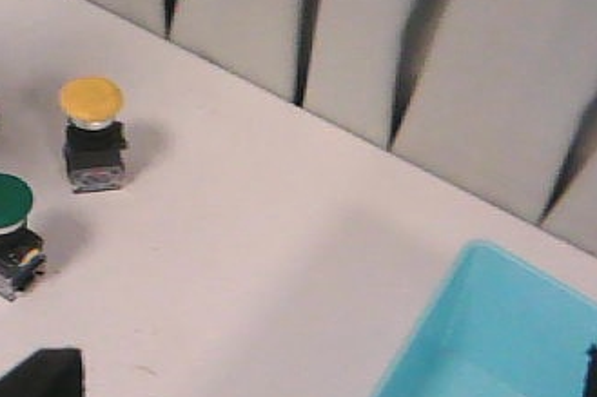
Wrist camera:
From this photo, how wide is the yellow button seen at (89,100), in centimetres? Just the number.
3.8

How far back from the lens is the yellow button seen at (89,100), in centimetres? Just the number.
56.2

